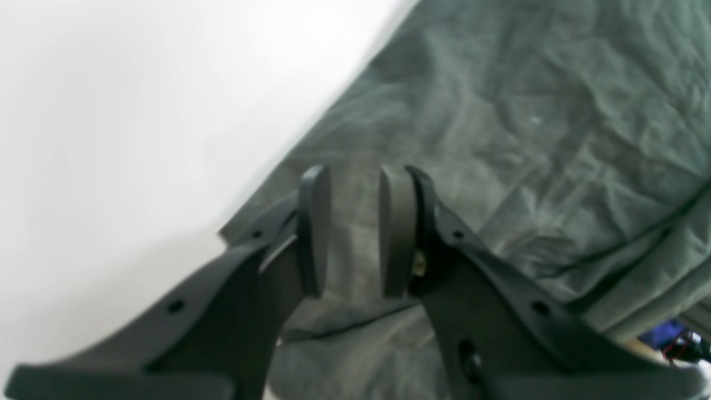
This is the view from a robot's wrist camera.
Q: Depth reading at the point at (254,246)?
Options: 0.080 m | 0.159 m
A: 0.080 m
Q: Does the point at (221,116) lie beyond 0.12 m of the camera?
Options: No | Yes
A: Yes
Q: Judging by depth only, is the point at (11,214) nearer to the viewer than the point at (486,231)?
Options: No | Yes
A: No
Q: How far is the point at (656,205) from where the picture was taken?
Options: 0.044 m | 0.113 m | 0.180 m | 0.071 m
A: 0.180 m
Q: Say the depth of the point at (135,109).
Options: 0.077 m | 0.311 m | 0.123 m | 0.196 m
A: 0.196 m
